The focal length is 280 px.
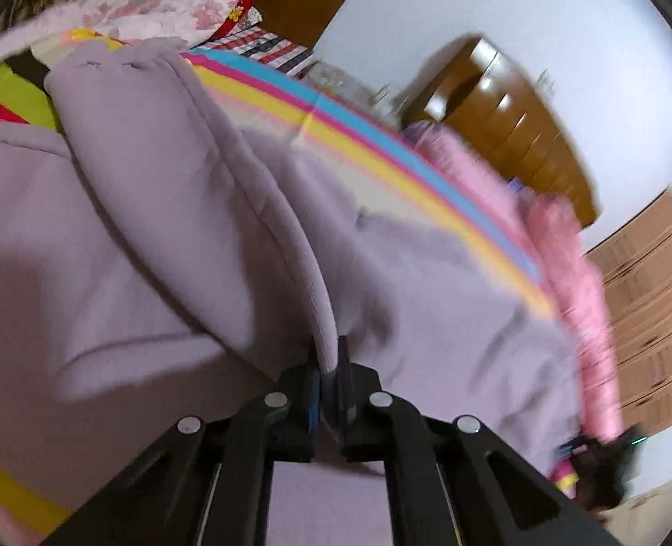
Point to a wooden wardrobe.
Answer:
(650, 296)

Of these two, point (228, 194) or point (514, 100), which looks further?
point (514, 100)

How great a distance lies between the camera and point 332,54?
3.654 ft

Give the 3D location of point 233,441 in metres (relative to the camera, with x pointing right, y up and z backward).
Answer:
(-0.025, -0.041, -0.056)

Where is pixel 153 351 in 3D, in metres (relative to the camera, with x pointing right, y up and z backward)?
(-0.083, -0.036, -0.106)

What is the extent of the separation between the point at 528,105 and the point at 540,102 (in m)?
0.103

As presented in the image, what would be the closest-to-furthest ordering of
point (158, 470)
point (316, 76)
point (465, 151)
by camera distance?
point (158, 470), point (316, 76), point (465, 151)

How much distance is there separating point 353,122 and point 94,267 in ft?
1.292

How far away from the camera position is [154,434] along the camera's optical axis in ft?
0.288

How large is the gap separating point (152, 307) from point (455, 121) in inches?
58.94

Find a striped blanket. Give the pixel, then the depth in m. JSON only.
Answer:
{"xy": [377, 150], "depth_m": 0.373}

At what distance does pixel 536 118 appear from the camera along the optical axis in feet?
3.616

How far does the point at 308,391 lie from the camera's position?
0.080 metres

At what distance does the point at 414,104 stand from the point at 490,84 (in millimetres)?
441

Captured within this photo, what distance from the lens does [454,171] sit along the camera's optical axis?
0.911 m

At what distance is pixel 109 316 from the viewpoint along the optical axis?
0.101 metres

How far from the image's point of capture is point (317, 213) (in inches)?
6.78

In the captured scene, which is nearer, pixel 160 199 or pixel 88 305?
pixel 88 305

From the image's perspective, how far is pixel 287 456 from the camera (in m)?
0.060
